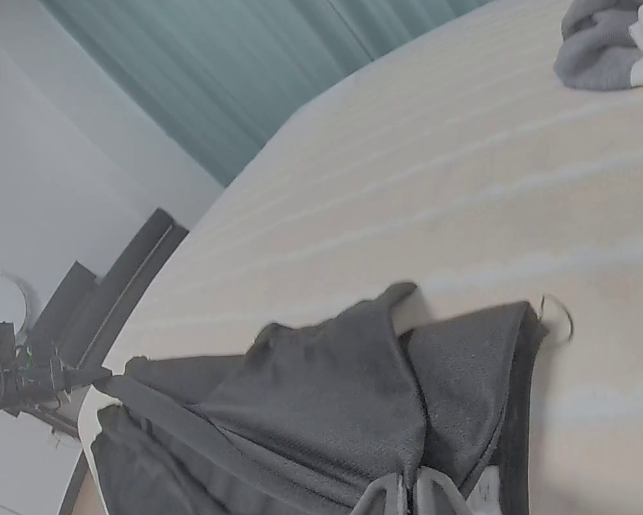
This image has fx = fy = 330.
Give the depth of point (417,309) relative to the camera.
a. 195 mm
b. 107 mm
a
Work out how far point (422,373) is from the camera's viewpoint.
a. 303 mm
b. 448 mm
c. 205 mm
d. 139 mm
d
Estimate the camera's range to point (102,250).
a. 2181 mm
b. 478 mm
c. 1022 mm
a
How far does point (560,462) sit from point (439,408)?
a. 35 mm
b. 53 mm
b
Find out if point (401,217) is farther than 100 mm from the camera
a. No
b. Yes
b
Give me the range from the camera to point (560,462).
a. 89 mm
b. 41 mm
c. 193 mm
a
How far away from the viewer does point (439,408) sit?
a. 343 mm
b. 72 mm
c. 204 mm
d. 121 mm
d
